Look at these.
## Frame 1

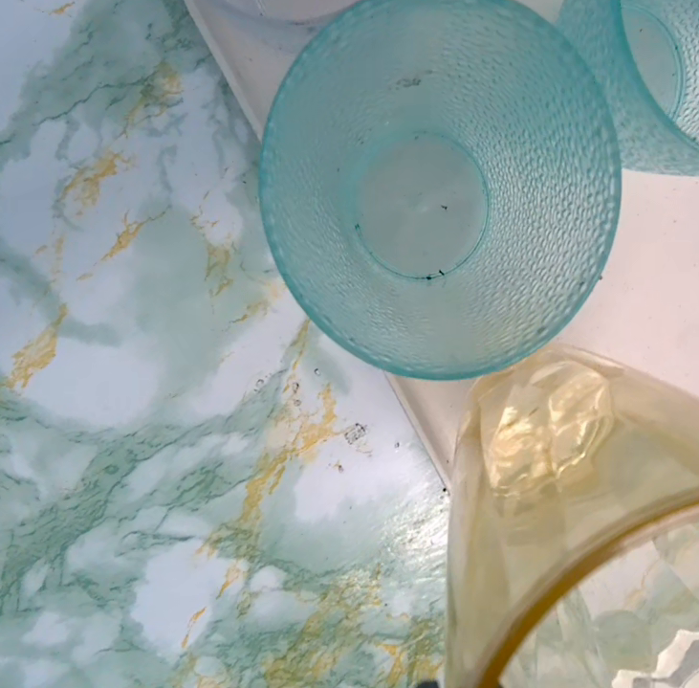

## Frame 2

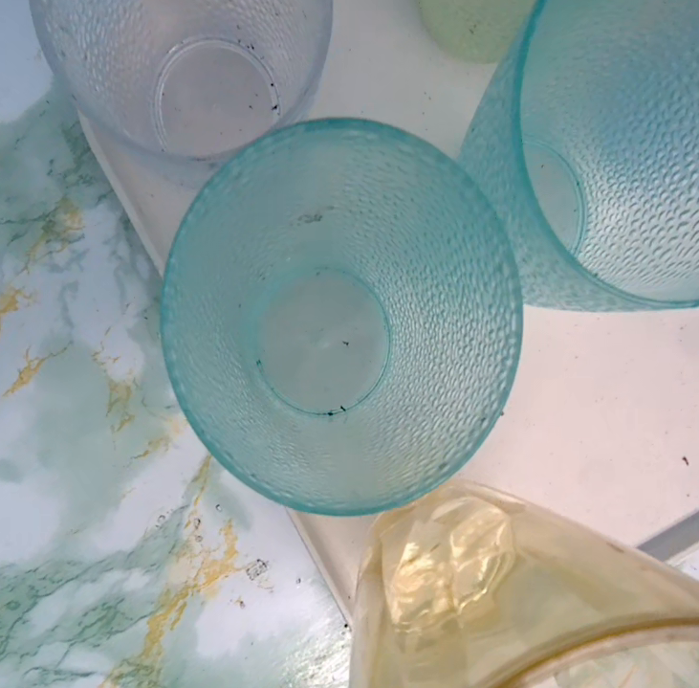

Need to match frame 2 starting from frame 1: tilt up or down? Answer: Up.
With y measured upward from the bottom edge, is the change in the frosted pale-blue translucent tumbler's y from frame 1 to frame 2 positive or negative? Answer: Negative.
